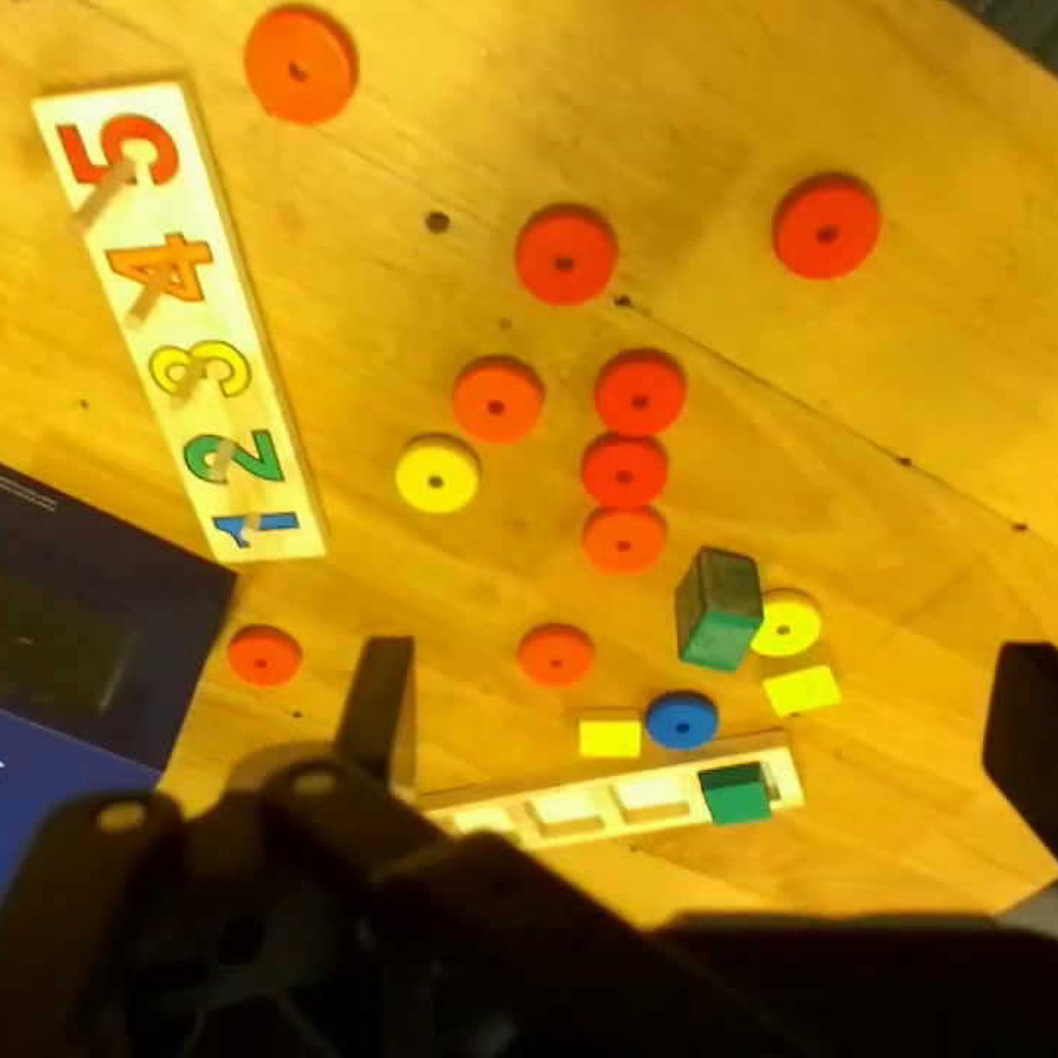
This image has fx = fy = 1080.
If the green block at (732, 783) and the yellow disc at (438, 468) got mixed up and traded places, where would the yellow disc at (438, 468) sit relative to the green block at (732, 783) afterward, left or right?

Right

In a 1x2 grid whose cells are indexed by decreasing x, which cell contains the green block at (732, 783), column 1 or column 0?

Column 0

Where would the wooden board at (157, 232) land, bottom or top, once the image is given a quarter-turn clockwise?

Top

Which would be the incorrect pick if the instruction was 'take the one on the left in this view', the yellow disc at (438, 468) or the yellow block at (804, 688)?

The yellow block

